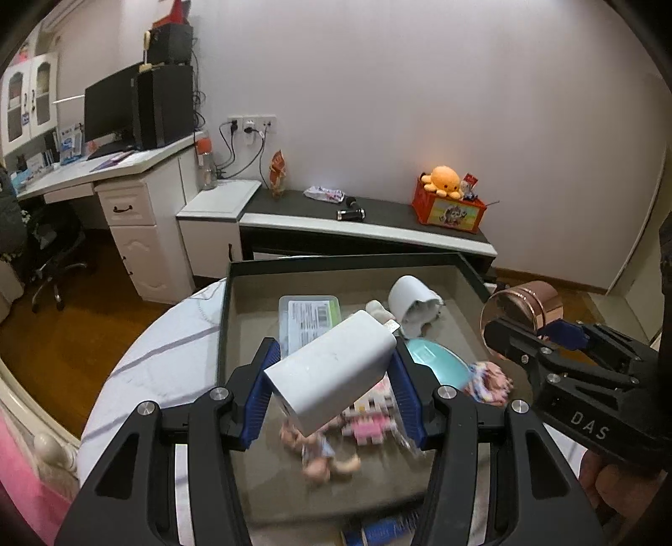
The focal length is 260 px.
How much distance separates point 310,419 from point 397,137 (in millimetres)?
1287

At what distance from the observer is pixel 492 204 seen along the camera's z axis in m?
1.274

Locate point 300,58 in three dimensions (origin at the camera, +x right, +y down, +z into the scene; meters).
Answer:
(-0.130, -0.980, 0.848)

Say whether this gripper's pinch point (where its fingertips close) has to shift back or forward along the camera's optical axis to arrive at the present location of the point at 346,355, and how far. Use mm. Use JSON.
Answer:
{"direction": "back", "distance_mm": 35}

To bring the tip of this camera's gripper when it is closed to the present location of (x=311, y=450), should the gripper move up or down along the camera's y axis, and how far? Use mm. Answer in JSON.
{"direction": "down", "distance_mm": 83}

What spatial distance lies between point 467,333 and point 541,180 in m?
1.559

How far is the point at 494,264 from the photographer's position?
1.555m

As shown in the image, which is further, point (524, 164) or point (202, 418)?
point (524, 164)

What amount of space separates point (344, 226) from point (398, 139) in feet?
1.766

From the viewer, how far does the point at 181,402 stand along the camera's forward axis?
0.184 metres

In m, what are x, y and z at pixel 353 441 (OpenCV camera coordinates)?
(0.020, 0.135, 0.180)

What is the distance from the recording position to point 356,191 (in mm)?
1289

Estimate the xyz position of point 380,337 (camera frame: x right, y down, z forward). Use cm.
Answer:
(2.0, 2.5, 10.1)

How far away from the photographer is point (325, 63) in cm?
86.9

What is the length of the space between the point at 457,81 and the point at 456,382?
1.322m

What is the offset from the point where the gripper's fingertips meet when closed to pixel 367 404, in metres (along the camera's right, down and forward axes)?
(0.028, 0.062, 0.046)

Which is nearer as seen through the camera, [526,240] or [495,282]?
[495,282]

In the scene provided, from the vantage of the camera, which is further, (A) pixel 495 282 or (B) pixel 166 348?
(A) pixel 495 282

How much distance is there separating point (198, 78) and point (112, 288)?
1254mm

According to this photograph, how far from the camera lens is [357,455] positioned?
17.1 centimetres

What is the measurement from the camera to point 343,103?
3.273 feet

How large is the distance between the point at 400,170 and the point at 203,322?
122.3cm

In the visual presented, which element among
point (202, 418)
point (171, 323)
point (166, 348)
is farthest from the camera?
point (171, 323)

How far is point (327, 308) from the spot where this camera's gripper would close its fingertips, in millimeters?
116

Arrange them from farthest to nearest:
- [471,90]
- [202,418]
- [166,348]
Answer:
[471,90], [166,348], [202,418]

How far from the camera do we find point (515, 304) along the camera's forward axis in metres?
0.120

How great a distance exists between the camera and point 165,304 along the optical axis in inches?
44.22
